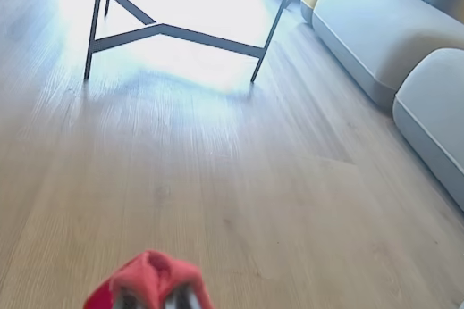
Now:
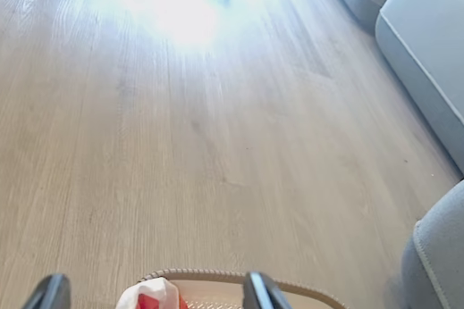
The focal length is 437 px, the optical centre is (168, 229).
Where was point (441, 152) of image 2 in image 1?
out of view
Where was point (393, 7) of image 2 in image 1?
[408, 93]
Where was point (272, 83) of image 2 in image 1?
[297, 175]
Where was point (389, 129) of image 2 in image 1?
[416, 211]
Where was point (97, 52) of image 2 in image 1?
[134, 160]
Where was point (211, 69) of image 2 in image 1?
[239, 166]
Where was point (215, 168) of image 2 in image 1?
[249, 265]
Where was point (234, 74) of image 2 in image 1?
[261, 169]
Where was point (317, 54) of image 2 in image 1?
[339, 141]
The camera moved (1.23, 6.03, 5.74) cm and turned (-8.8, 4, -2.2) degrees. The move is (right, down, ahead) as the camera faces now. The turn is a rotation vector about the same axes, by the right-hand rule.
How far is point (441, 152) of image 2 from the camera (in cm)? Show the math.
Same point in image 1: out of view, so can't triangulate
Depth ≈ 123.9 cm
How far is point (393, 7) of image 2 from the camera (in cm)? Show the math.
Same point in image 1: (408, 93)
Lens distortion: too large to triangulate
Depth ≈ 149.0 cm
